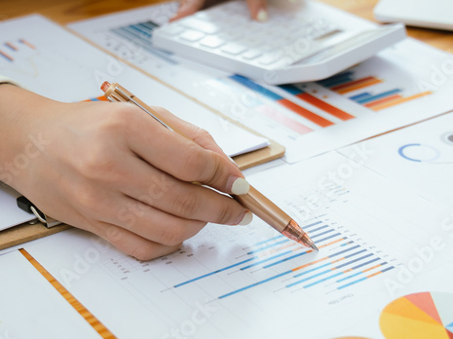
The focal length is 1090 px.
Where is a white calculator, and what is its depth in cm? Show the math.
Pixel: (277, 40)
Edge pixels: (152, 38), (399, 40)
Size in pixels = sqrt((399 - 152)^2 + (40 - 38)^2) = 247 px
Real size ≈ 18.2 cm
Distance = focal length * real size / size in pixels = 1090 * 18.2 / 247 = 80.3 cm
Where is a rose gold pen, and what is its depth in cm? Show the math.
Pixel: (245, 199)
Edge pixels: (105, 82), (318, 249)
Size in pixels = sqrt((318 - 105)^2 + (249 - 82)^2) = 271 px
Real size ≈ 14.8 cm
Distance = focal length * real size / size in pixels = 1090 * 14.8 / 271 = 59.5 cm
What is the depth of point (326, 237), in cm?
60.8
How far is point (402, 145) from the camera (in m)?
0.697
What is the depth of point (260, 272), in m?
0.585
